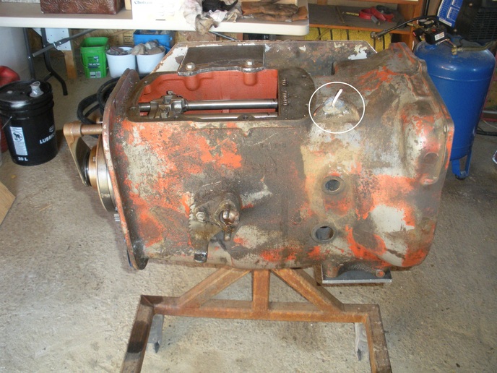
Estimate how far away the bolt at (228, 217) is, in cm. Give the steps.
Opposite edges: (219, 216), (238, 216)
Real size ≈ 4.4 cm
Size in pixels = 238 - 219 = 19 px
Focal length ≈ 520 px
Depth = focal length × real size / size in pixels = 520 × 4.4 / 19 = 120.4 cm
